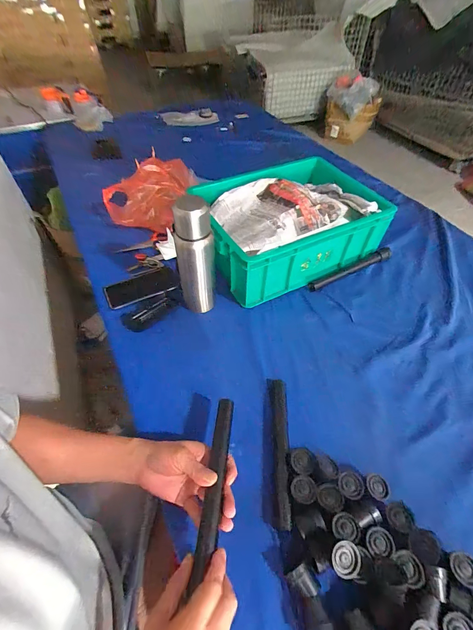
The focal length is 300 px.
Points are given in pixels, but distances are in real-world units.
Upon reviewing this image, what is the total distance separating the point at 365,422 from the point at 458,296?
0.388m

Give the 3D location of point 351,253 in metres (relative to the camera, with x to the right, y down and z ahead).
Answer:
(0.276, -0.147, 0.713)

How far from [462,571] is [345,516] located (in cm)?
13.8

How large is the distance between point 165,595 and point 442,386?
0.523 m

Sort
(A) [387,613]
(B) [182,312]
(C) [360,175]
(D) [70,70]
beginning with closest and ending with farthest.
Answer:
(A) [387,613] < (B) [182,312] < (C) [360,175] < (D) [70,70]

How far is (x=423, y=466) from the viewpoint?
1.488 ft

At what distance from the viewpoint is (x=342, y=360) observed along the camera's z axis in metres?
0.573

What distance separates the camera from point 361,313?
2.100 feet

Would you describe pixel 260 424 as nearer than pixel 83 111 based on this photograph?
Yes

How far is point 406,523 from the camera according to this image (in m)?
0.386

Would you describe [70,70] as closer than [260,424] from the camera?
No

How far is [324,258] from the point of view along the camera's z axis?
668mm

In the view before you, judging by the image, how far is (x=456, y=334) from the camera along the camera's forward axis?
1.971 feet

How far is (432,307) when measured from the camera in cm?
64.7

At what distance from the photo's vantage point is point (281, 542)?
0.389 m

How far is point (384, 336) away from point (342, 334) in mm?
80

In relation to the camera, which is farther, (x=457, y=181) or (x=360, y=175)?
(x=457, y=181)

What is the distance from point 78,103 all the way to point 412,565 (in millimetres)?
1671

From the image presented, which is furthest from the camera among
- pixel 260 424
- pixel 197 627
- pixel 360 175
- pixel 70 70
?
pixel 70 70

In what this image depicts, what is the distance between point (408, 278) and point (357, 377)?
0.314m

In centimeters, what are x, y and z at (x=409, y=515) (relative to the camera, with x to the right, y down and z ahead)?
(22.8, 26.4, 39.0)

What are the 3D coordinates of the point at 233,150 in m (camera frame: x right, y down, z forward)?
(-0.011, -0.695, 1.252)

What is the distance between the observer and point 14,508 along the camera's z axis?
0.287 meters
